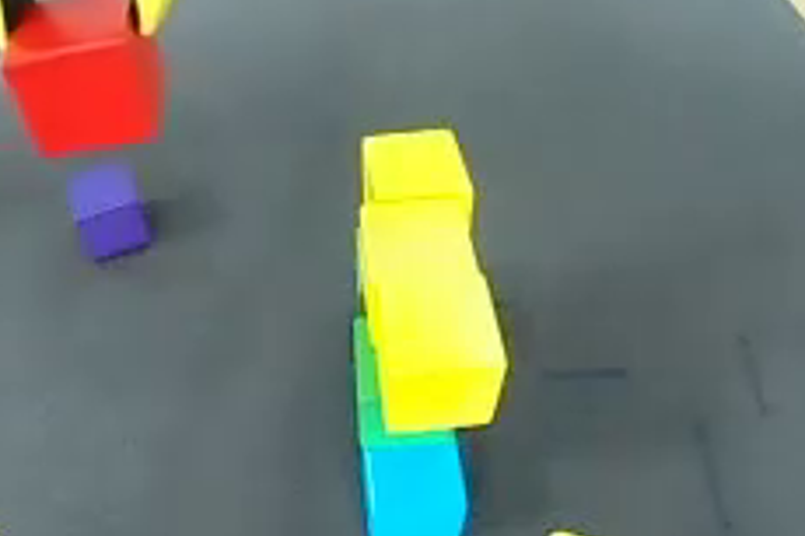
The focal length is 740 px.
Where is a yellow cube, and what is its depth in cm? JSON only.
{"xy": [404, 162], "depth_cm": 22.8}
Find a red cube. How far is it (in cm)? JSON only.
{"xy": [78, 64], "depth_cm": 16.0}
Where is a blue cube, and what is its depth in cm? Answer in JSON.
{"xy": [411, 471], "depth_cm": 22.1}
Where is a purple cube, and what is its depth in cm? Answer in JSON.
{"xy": [110, 215], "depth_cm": 32.2}
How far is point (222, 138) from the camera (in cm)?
38.9
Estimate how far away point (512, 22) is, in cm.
44.3
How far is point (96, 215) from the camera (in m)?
0.319
